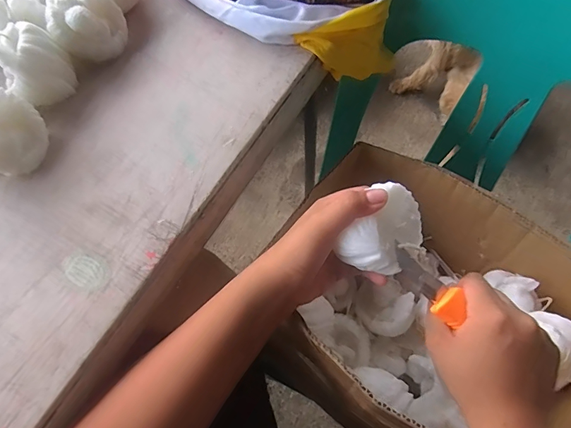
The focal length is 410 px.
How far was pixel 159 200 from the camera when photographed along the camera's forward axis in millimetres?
342

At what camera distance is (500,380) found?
276 millimetres

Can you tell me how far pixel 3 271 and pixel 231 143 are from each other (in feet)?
0.671

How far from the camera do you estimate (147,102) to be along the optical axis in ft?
1.278

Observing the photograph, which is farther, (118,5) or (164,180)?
(118,5)

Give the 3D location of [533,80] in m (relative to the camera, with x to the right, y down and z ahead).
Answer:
(0.293, -0.158, 0.471)

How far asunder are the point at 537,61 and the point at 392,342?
1.201 feet

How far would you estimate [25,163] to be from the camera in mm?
347

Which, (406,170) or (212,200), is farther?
(406,170)

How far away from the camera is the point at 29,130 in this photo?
341mm

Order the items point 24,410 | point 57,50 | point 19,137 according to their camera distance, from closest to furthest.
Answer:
1. point 24,410
2. point 19,137
3. point 57,50

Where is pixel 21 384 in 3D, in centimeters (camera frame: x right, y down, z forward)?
(-17.9, 11.6, 28.4)

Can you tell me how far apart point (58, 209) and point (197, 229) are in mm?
113

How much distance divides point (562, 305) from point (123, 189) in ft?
1.491

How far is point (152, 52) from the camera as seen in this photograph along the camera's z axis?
0.423 metres

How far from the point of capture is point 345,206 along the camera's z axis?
11.18 inches

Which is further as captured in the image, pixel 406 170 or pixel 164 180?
pixel 406 170

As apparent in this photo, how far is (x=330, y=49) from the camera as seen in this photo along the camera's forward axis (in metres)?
0.421

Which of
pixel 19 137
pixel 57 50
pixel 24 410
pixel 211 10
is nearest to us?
pixel 24 410

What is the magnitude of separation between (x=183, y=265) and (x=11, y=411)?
148 millimetres

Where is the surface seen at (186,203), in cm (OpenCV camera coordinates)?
(-8.2, -0.9, 34.0)

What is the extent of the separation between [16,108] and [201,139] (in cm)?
14.8

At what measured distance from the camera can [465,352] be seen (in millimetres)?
290
